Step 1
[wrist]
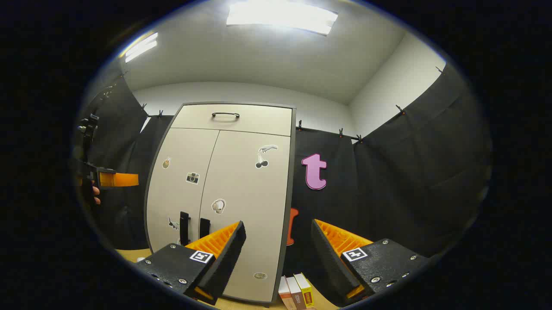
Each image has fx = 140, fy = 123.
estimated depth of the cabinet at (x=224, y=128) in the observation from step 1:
48.7 cm
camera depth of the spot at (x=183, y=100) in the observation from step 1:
155.9 cm
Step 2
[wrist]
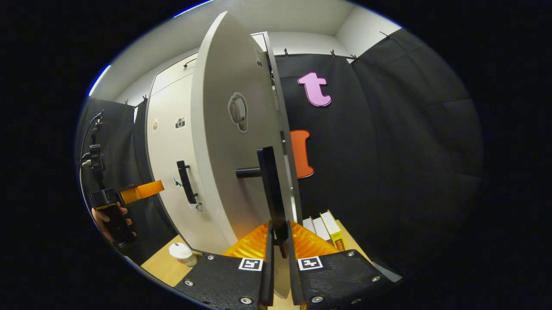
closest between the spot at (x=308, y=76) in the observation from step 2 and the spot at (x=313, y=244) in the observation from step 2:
the spot at (x=313, y=244) in the observation from step 2
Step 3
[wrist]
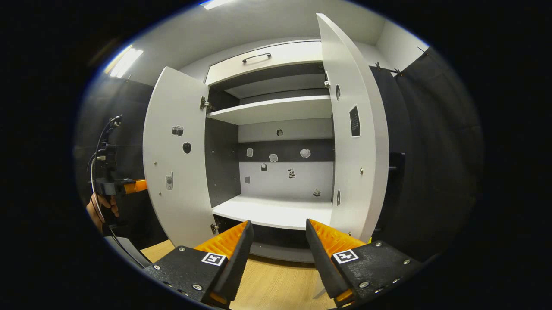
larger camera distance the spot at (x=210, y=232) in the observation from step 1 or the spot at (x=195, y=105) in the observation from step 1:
the spot at (x=195, y=105) in the observation from step 1
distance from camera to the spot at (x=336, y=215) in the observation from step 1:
82.9 cm
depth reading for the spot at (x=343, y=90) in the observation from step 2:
72.7 cm
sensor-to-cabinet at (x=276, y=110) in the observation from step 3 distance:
47.9 cm
